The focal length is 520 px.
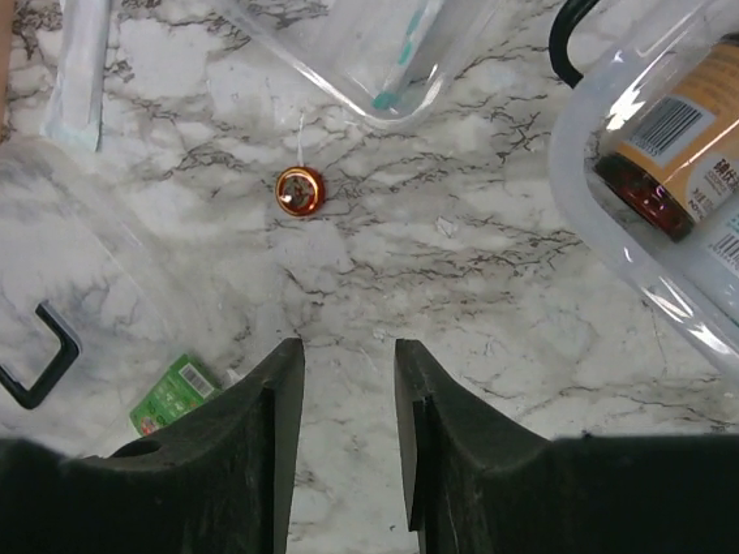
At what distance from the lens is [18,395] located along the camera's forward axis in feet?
1.125

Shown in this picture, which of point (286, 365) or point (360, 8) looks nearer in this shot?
point (286, 365)

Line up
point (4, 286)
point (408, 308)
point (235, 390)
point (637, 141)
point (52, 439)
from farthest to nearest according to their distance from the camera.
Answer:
point (52, 439) → point (4, 286) → point (408, 308) → point (637, 141) → point (235, 390)

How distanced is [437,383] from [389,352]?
177mm

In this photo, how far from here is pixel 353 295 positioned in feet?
0.912

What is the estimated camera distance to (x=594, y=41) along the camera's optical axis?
0.711 feet

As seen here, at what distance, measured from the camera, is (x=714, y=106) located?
0.173 metres

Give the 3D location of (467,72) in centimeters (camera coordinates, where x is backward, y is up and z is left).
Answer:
(-23.5, 9.3, -4.5)

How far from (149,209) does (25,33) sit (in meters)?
0.126

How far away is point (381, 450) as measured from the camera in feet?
0.972

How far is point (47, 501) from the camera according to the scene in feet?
0.112

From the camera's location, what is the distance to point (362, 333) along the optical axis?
0.925ft

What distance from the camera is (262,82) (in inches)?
10.43

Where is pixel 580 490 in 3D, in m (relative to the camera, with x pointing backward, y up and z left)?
(-0.032, -0.014, -0.013)

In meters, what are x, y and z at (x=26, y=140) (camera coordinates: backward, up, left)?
(-0.320, 0.086, 0.214)

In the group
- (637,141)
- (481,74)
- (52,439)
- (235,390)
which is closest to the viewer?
(235,390)

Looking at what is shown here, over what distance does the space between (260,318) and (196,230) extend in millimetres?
63

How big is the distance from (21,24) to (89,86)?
0.061 meters

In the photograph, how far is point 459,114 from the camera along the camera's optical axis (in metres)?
0.240

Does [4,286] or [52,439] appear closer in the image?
[4,286]

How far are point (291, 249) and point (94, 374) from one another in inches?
7.14

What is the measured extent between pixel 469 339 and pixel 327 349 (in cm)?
8.0

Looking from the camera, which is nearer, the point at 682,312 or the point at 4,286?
the point at 682,312
